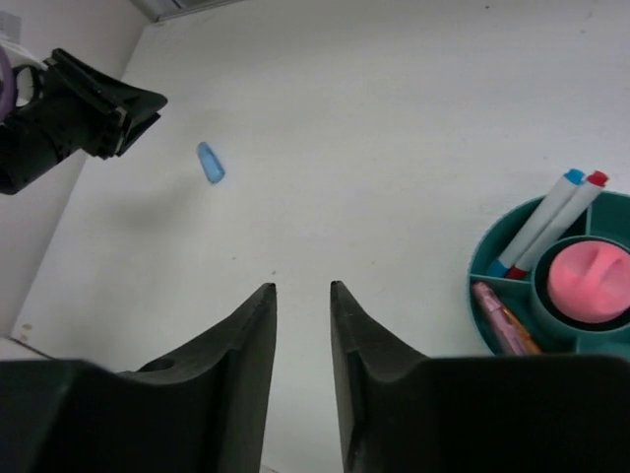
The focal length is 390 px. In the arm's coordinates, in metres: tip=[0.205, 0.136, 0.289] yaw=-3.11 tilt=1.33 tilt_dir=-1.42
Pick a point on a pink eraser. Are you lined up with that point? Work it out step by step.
Pink eraser: pixel (589, 273)
Going straight down, the gripper lands at: (438, 363)
Gap right in the picture ≈ 0.112 m
Gap up in the picture ≈ 0.021 m
Picture right, in the arm's axes = (cos(yaw), sin(yaw)) = (cos(-3.11), sin(-3.11)) = (-1.000, -0.032)
Picture up, in the arm's axes = (-sin(yaw), cos(yaw)) = (0.032, -1.000)
Move = gap right * picture right + gap up * picture up = 0.112 * (-1.000, -0.032) + 0.021 * (0.032, -1.000) = (-0.111, -0.025) m
Goal = tip + move = (0.205, 0.136) + (-0.111, -0.025) = (0.094, 0.111) m
Length of the move = sqrt((-0.111)^2 + (-0.025)^2) = 0.114 m
Lined up (within 0.02 m)? 0.114 >= 0.02, so no
